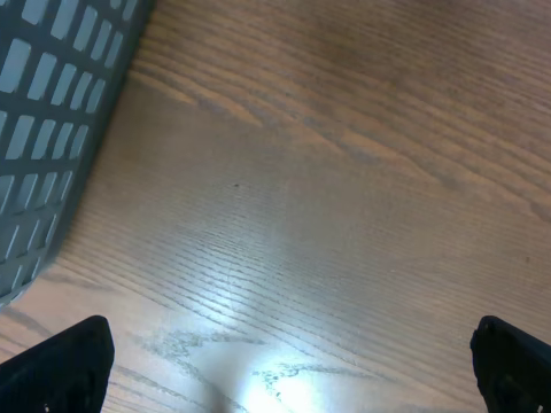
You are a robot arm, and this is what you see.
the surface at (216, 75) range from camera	32.2 centimeters
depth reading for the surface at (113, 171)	33.5 centimeters
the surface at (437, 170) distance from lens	31.4 centimeters
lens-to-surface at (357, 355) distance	33.3 centimeters
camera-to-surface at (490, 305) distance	32.1 centimeters
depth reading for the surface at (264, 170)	32.5 centimeters
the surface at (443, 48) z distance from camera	30.6 centimeters
